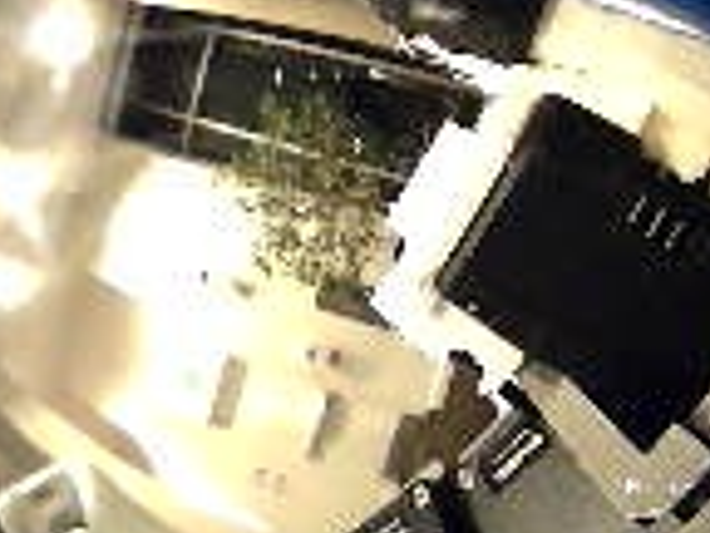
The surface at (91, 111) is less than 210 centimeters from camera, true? nope
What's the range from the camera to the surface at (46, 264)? about 349 centimeters
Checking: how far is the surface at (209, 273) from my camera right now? about 363 centimeters
